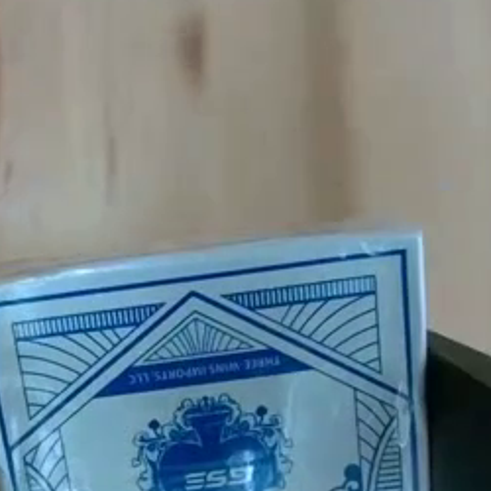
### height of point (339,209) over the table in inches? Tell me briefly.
Its height is 0.0 inches.

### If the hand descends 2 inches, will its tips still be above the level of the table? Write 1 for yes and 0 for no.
1.

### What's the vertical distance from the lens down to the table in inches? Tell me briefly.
The camera is at 8.1 inches.

